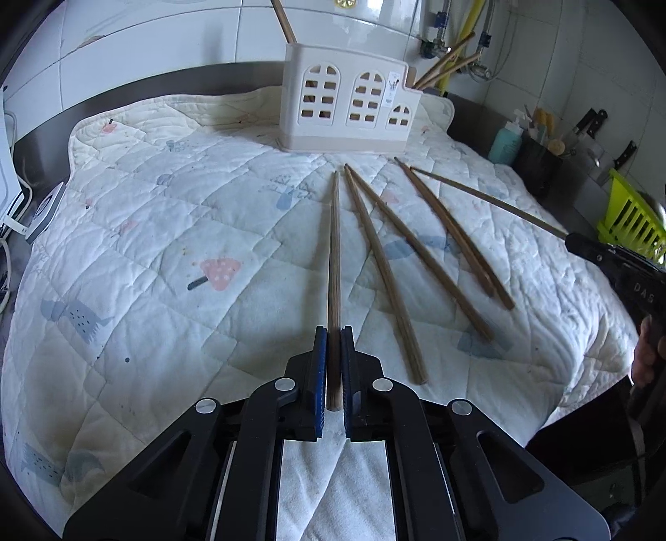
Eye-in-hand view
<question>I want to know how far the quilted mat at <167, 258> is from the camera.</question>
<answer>154 mm</answer>
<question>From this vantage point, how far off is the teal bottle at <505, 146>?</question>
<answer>457 mm</answer>
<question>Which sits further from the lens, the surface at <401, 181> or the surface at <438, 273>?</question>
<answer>the surface at <401, 181></answer>
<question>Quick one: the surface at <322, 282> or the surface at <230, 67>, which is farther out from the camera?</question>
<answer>the surface at <230, 67></answer>
